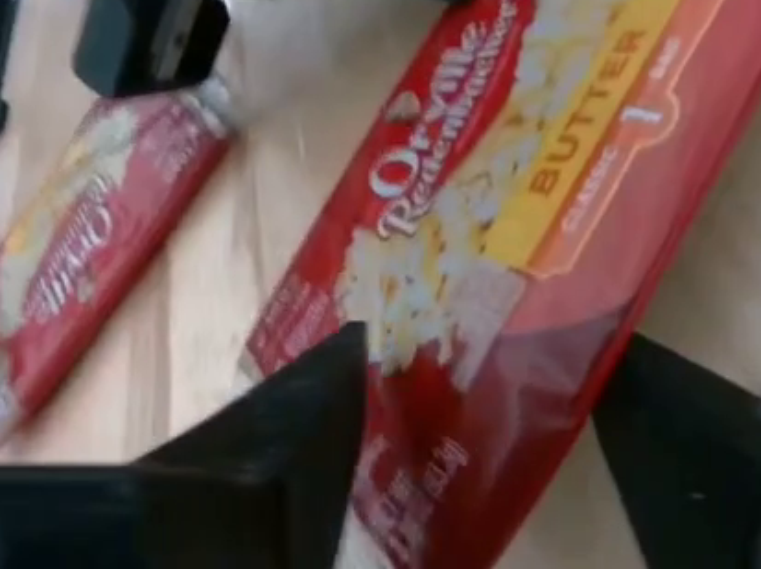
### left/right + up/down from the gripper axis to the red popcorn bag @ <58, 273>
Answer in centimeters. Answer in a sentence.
To center the red popcorn bag @ <58, 273> on the tool axis, the gripper moves 15.4 cm left and 4.0 cm down.

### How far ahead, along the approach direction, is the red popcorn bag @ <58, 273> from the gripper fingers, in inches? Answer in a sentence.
Only counting the approach direction, the red popcorn bag @ <58, 273> is forward of the fingertip plane by 4.8 in.

